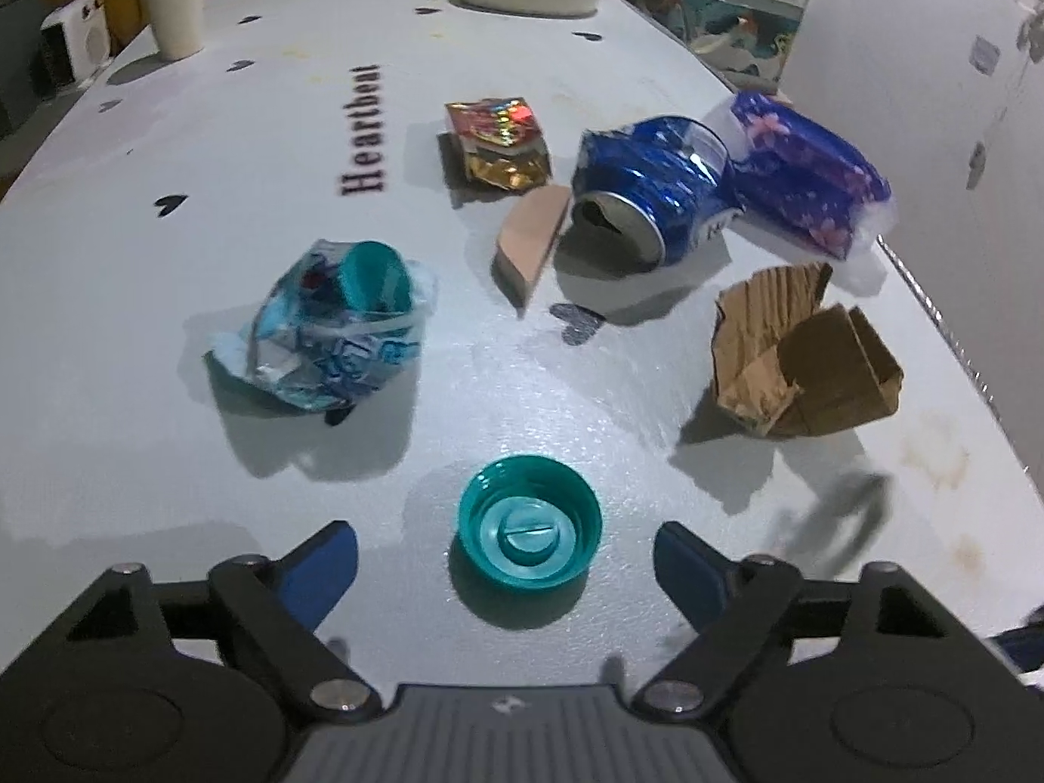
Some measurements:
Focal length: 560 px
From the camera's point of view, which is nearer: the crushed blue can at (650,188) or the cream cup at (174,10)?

the crushed blue can

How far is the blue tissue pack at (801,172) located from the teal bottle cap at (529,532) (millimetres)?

276 mm

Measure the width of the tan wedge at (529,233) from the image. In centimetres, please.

3.0 cm

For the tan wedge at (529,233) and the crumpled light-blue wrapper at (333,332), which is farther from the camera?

the tan wedge

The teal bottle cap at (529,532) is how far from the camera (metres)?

0.194 m

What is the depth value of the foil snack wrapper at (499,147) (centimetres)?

31.4 cm

